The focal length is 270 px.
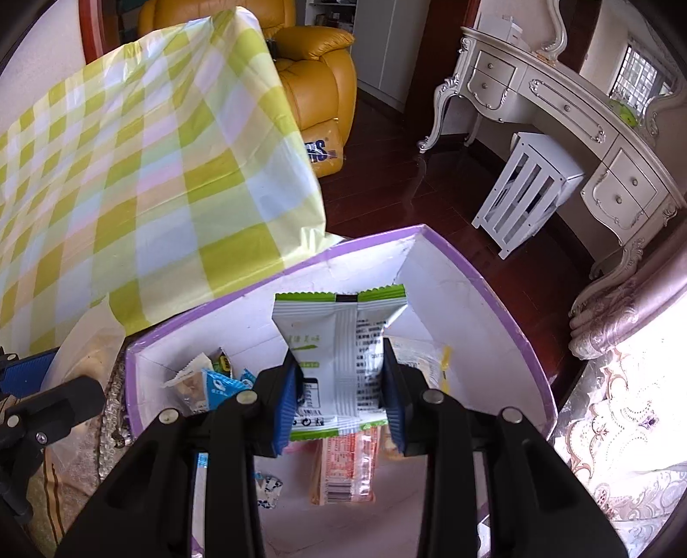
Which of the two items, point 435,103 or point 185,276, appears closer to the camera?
point 185,276

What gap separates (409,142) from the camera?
55.91 inches

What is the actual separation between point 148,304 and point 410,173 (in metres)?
1.315

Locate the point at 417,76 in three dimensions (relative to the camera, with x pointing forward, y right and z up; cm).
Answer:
(116.9, 42.8, 116.0)

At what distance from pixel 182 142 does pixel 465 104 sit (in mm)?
1557

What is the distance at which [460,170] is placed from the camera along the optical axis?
134.2cm

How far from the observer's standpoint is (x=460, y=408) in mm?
69

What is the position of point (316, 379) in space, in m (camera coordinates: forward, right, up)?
(0.093, -0.010, -0.037)

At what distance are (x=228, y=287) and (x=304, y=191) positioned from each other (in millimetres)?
94

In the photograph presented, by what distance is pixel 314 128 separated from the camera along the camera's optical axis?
2.893 feet

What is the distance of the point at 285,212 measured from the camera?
0.203 metres

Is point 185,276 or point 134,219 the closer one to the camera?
point 185,276

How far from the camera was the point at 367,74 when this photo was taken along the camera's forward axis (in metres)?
1.649

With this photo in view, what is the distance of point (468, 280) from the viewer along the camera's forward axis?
23.7 cm

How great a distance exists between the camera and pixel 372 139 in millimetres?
1387

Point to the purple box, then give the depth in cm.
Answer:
(472, 314), 24.6 cm

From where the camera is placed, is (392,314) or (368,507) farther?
(368,507)

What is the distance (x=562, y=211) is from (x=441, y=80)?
0.991 metres

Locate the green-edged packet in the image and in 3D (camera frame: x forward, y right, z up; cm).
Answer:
(338, 347), at (9.7, -0.2, -2.6)
